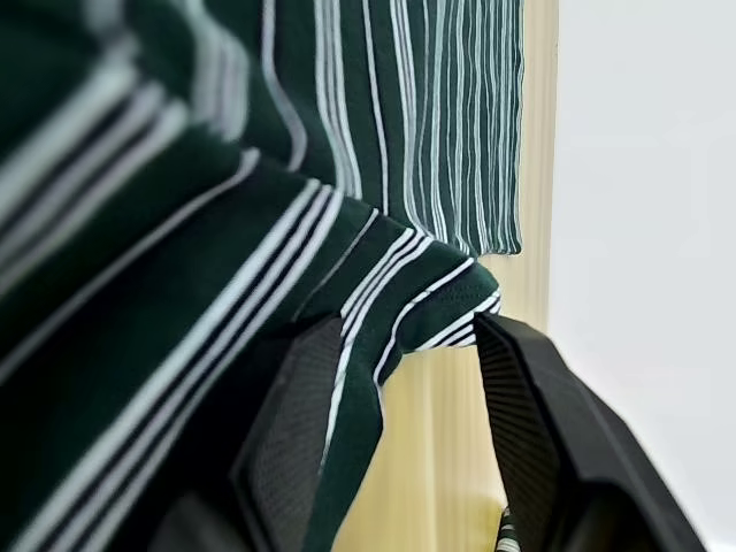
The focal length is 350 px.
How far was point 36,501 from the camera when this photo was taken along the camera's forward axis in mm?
60

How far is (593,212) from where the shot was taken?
596mm

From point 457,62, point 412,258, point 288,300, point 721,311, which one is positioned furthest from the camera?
point 721,311

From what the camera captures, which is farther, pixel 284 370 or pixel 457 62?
pixel 457 62

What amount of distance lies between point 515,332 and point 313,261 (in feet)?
0.178

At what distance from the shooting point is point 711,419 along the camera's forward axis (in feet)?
1.873

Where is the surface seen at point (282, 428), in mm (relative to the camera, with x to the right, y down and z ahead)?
(-16, 24, 62)

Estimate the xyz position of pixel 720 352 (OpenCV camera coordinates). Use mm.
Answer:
(554, 96, 551)

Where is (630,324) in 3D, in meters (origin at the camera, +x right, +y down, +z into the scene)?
(0.444, 0.056, 0.606)

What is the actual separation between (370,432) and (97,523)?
3.01 inches

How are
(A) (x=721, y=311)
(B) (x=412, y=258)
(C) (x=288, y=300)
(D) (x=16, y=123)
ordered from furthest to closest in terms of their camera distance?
(A) (x=721, y=311) → (B) (x=412, y=258) → (C) (x=288, y=300) → (D) (x=16, y=123)

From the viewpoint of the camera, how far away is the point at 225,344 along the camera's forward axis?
7.7 centimetres

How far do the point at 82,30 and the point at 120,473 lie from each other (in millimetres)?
83

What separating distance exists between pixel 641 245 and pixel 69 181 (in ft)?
2.360

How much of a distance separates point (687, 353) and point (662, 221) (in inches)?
8.76

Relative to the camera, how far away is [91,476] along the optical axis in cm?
6.6

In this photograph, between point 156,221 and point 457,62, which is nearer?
point 156,221

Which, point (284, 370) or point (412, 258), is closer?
point (284, 370)

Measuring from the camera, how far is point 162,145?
7.3cm

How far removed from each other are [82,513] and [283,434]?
4.1cm

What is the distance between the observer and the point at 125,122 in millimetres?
68

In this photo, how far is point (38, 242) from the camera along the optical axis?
61 millimetres

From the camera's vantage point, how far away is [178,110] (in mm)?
75
